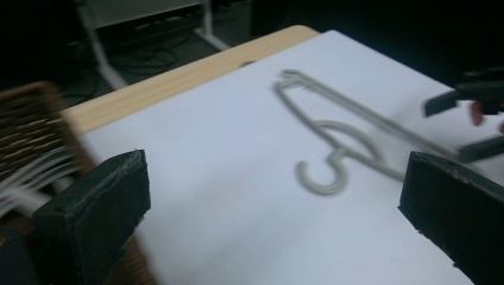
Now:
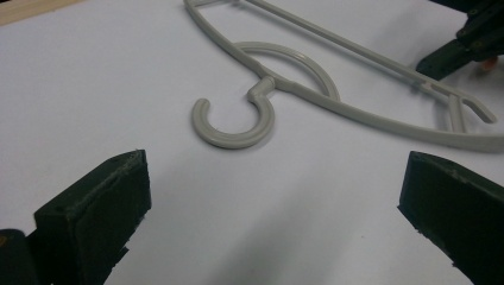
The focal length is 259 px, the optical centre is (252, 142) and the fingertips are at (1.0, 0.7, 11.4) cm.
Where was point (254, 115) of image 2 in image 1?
[334, 173]
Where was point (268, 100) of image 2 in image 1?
[342, 163]
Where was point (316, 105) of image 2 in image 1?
[373, 167]
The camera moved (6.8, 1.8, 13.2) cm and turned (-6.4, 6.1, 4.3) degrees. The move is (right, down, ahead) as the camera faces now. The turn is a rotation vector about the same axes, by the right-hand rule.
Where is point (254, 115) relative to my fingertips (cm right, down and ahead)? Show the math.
Same point in image 1: (334, 173)
Lens distortion: small
With the camera's turn undone = (334, 173) rotated by (6.4, -6.1, -4.3) degrees = (305, 138)
Shift in x = 305 - 254 = 51 px
Pixels from centre = 305 - 252 = 53 px
Depth = (focal length * move right - pixels from centre * move ahead) / shift = (259 * 6.8 - 53 * 13.2) / 51 = (1761.2 - 699.6) / 51 = 1061.6 / 51 = 20.8 cm
Right of the camera = (x - centre x) * depth / focal length = (254 - 252) * 20.8 / 259 = 0.2 cm
Down from the camera = (y - centre y) * depth / focal length = (115 - 142) * 20.8 / 259 = -2.2 cm
Offset = (right, down, depth) - fingertips = (0.2, -2.2, 20.8) - (1.0, 0.7, 11.4) = (-0.8, -2.9, 9.4) cm
Is that point where the fingertips would close? no
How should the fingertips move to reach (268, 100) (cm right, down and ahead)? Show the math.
Same point in image 1: (342, 163)
Lens distortion: small
With the camera's turn undone = (342, 163) rotated by (6.4, -6.1, -4.3) degrees = (312, 128)
Shift in x = 312 - 268 = 44 px
Pixels from centre = 312 - 252 = 60 px
Depth = (focal length * move right - pixels from centre * move ahead) / shift = (259 * 6.8 - 60 * 13.2) / 44 = (1761.2 - 792) / 44 = 969.2 / 44 = 22.0 cm
Right of the camera = (x - centre x) * depth / focal length = (268 - 252) * 22.0 / 259 = 1.4 cm
Down from the camera = (y - centre y) * depth / focal length = (100 - 142) * 22.0 / 259 = -3.6 cm
Offset = (right, down, depth) - fingertips = (1.4, -3.6, 22.0) - (1.0, 0.7, 11.4) = (0.4, -4.3, 10.6) cm
Is that point where the fingertips would close? no
